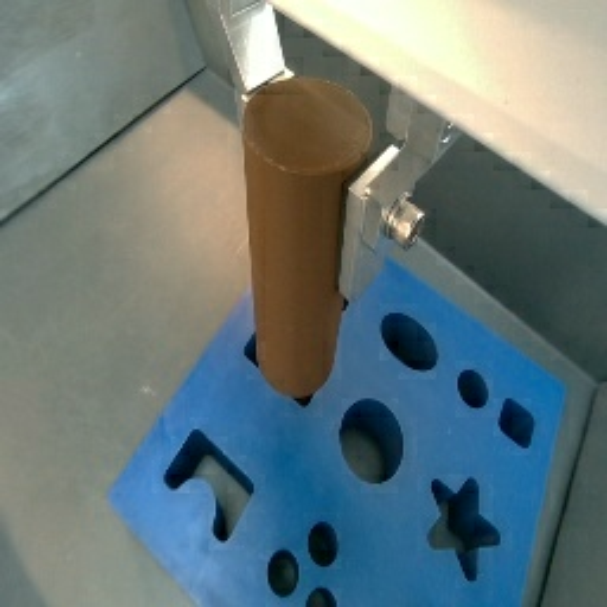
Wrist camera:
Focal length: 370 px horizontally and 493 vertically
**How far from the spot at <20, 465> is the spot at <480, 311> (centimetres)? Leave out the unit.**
40.0

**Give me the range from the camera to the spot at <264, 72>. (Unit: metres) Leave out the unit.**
0.126

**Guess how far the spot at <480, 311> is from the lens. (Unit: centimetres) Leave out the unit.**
35.2

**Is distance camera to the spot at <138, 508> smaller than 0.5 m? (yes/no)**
Yes.

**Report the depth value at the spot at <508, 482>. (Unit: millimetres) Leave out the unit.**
241

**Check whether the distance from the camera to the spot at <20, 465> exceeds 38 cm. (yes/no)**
No.

